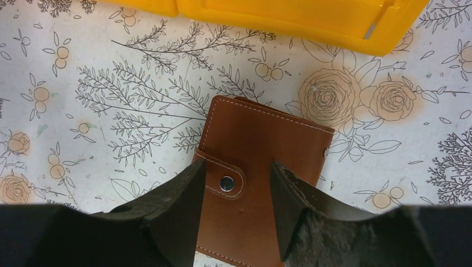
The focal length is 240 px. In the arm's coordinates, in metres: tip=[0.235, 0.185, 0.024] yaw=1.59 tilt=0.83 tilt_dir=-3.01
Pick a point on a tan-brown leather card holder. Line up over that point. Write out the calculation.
Tan-brown leather card holder: at (254, 136)
Where the gripper would land: (237, 165)
Offset right in the image ≈ 0.010 m
Offset up in the image ≈ 0.019 m
Image right, in the arm's axes = (cos(yaw), sin(yaw)) = (cos(1.59), sin(1.59)) = (-0.019, 1.000)
Image up, in the arm's axes = (-sin(yaw), cos(yaw)) = (-1.000, -0.019)
Move = offset right · image right + offset up · image up = 0.010 · (-0.019, 1.000) + 0.019 · (-1.000, -0.019) = (-0.019, 0.010) m
Target = tip + move = (0.235, 0.185) + (-0.019, 0.010) = (0.216, 0.195) m
Length of the move = √((-0.019)² + 0.010²) = 0.021 m
Lined up already (within 0.02 m)? 0.021 ≥ 0.02, so no
